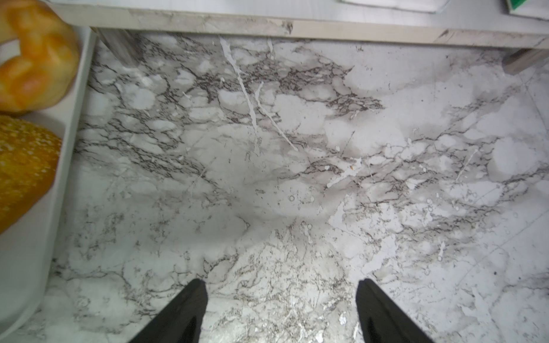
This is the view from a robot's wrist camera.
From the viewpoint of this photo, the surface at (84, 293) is 15.4 cm away.
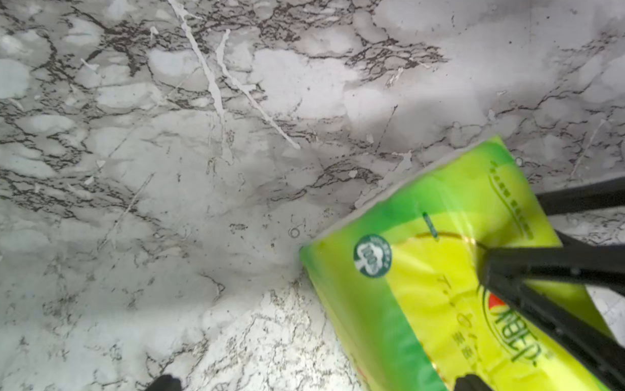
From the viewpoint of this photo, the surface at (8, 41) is 17.3 cm away.
